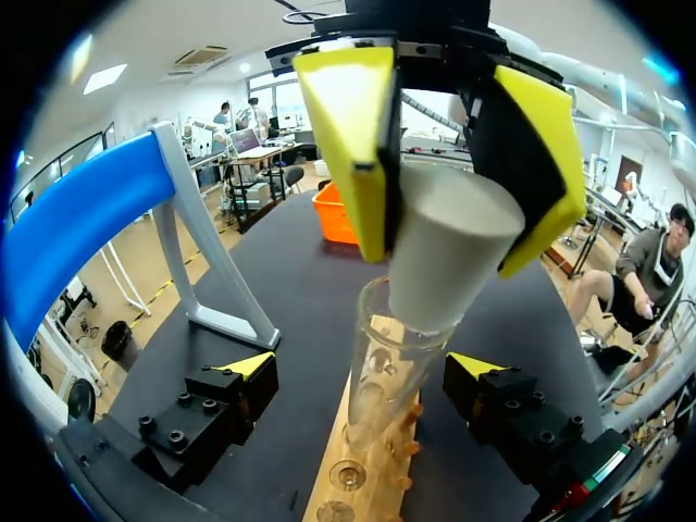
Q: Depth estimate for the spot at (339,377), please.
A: 23.8 cm
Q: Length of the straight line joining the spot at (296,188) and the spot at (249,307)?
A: 306.2 cm
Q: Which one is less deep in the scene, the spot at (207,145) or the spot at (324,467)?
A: the spot at (324,467)
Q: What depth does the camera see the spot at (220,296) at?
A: 33.0 cm
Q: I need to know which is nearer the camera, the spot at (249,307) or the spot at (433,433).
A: the spot at (433,433)
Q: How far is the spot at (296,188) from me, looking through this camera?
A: 295.1 cm
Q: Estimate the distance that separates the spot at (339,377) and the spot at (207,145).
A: 363.7 cm
